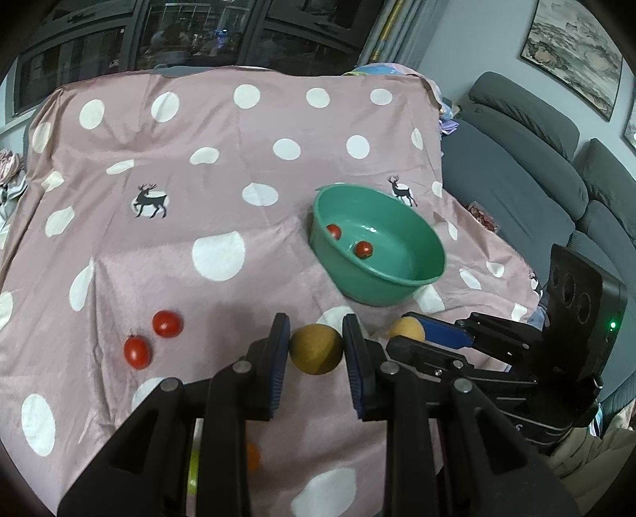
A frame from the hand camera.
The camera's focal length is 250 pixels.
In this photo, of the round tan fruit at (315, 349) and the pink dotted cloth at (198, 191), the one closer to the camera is the round tan fruit.
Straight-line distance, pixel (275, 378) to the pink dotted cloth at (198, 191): 39.4 cm.
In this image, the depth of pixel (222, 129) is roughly 48.0 cm.
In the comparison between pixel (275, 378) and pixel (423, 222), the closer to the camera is pixel (275, 378).
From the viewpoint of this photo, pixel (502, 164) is 66.0 cm away.
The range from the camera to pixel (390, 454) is 4.6 cm.
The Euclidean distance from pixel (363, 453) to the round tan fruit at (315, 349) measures 13.7 cm.
